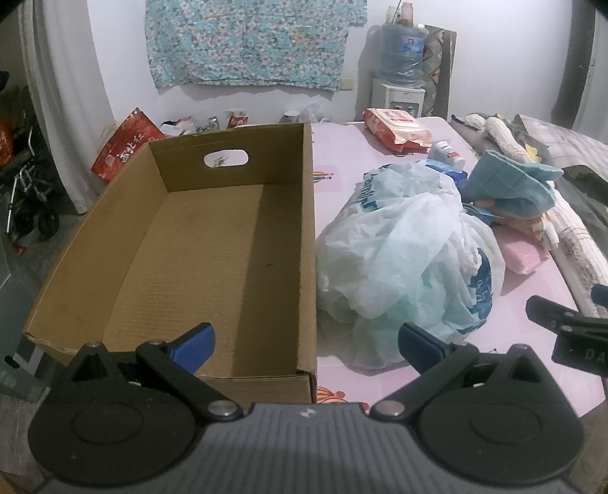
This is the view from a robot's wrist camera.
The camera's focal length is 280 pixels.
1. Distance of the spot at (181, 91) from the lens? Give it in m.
1.499 m, roughly.
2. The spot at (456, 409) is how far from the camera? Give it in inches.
2.1 in or so.
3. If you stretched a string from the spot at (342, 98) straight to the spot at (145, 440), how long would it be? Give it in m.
Roughly 1.975 m.
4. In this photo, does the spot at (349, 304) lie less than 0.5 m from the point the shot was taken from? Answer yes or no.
yes
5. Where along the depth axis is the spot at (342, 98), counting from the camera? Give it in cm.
165.8 cm from the camera.
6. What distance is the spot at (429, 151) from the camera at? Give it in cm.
51.3 cm or so.
